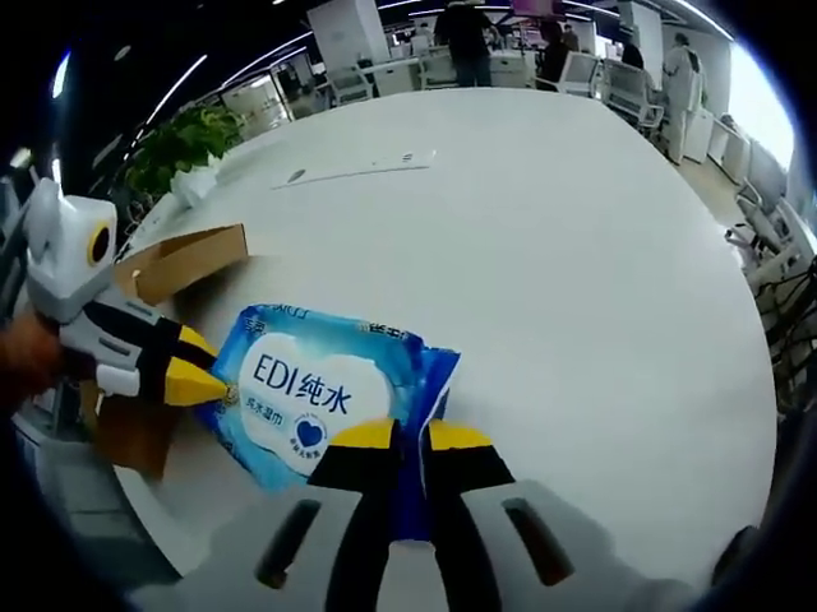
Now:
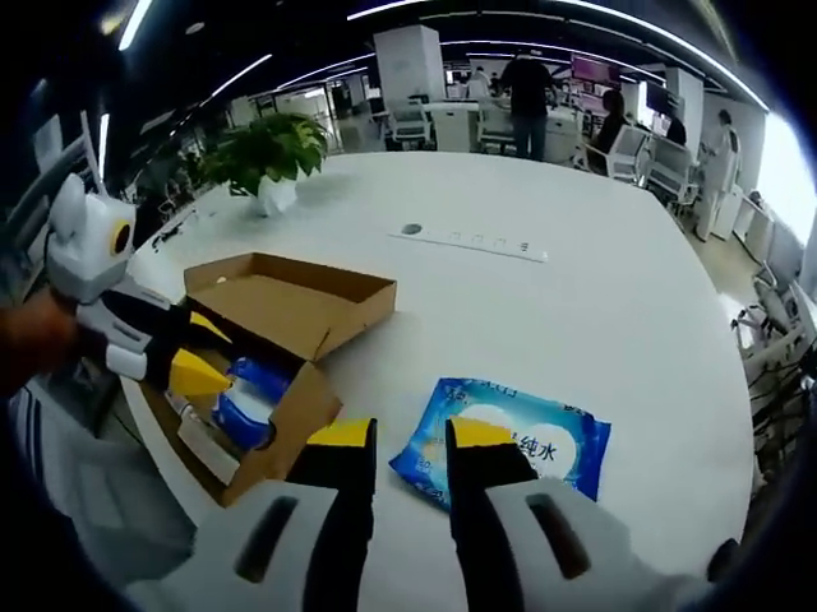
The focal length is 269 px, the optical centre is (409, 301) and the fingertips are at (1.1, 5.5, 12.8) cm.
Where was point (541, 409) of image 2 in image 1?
[341, 334]
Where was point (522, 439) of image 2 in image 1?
[304, 378]
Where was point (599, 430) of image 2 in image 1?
[430, 360]
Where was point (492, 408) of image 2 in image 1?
[281, 337]
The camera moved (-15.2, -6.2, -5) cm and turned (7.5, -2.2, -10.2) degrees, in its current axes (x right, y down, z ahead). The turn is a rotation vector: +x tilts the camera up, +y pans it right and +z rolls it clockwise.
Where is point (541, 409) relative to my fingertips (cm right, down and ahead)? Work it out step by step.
Match in image 1: (341, 334)
Lens distortion: too large to triangulate
Estimated depth ≈ 19.9 cm
Right of the camera ≈ 11.5 cm
Down from the camera ≈ 9.4 cm
Offset = (right, down, depth) − fingertips = (11.5, 9.4, 19.9) − (1.1, 5.5, 12.8) = (10.4, 3.9, 7.1) cm
If I closed now, would that point be between the fingertips? no
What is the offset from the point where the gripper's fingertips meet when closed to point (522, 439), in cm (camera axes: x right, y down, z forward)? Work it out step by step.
Match in image 1: (304, 378)
Lens distortion: too large to triangulate
Estimated depth ≈ 18.6 cm
Right of the camera ≈ 9.3 cm
Down from the camera ≈ 11.3 cm
Offset = (right, down, depth) − fingertips = (9.3, 11.3, 18.6) − (1.1, 5.5, 12.8) = (8.2, 5.8, 5.8) cm
If I closed now, would that point be between the fingertips? no
